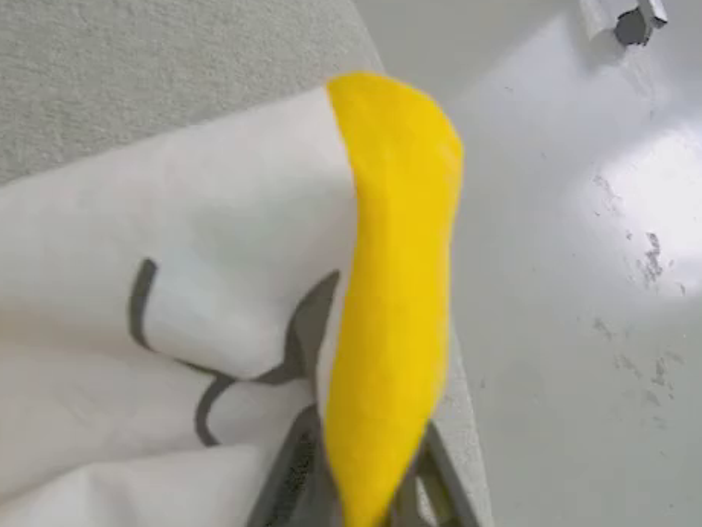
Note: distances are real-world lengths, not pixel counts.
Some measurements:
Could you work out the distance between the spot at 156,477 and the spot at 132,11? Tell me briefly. I get 21.6cm.
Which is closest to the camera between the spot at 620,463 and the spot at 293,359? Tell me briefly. The nearer one is the spot at 293,359.
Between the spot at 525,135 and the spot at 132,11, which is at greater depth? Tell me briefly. The spot at 525,135.
